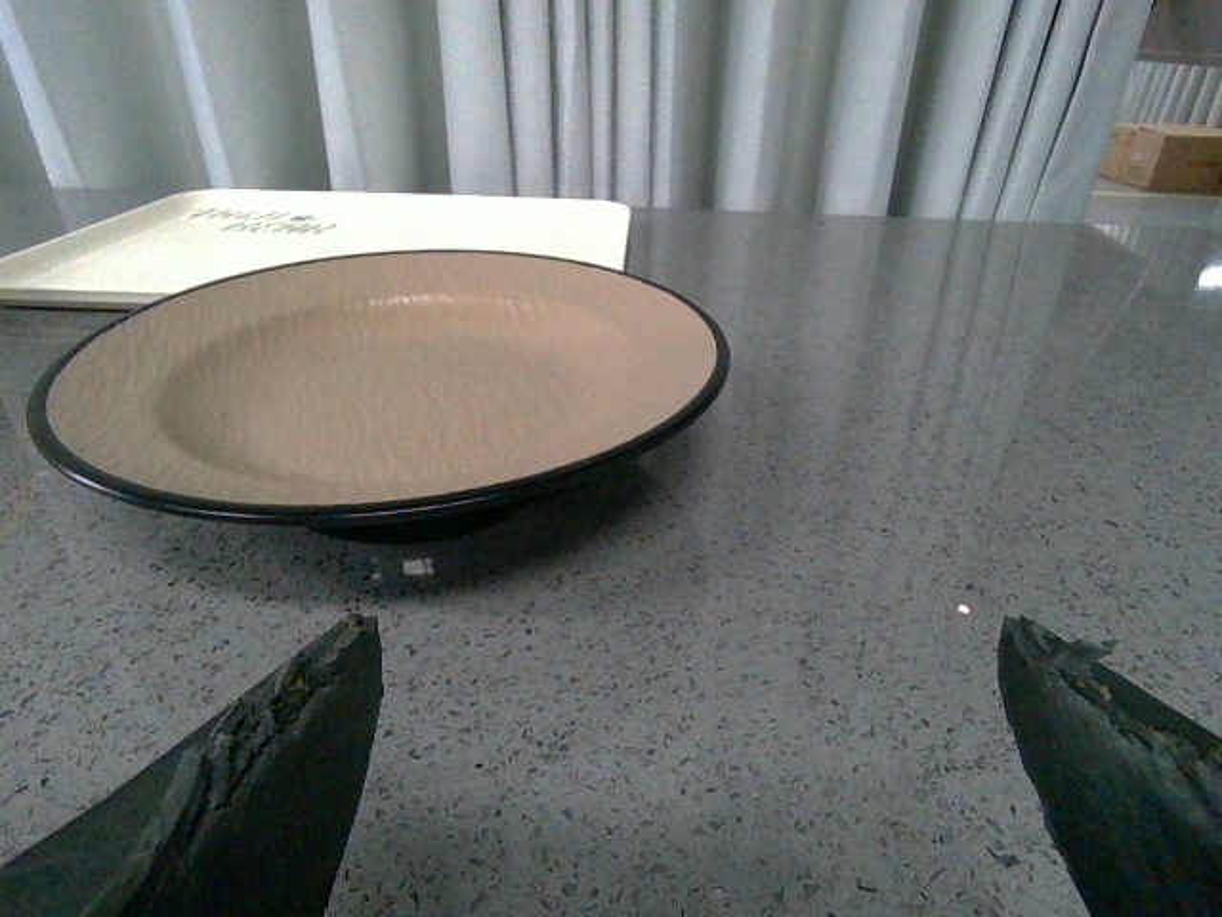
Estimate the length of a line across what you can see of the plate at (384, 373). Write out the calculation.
Real size ≈ 20.2 cm
Edge pixels: (33, 395), (718, 395)
Size in pixels = 718 - 33 = 685 px
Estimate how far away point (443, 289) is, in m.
0.345
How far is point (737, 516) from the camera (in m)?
0.262
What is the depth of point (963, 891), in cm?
14.9
